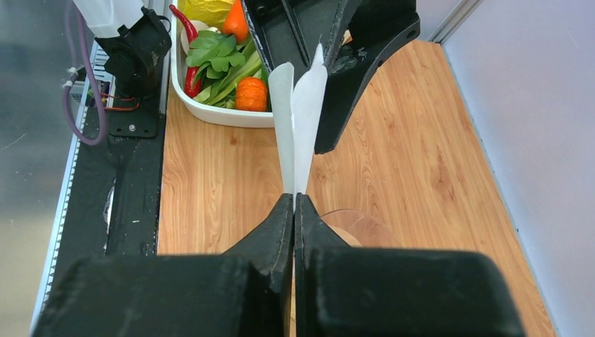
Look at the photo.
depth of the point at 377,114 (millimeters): 671
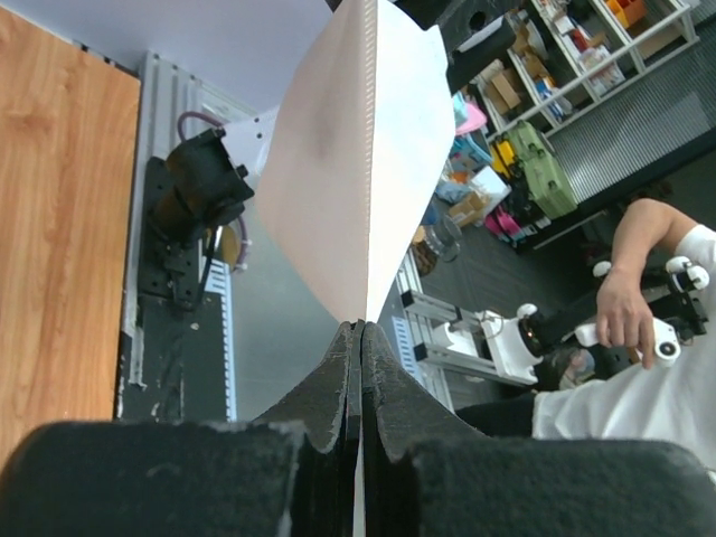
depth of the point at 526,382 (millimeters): 1063
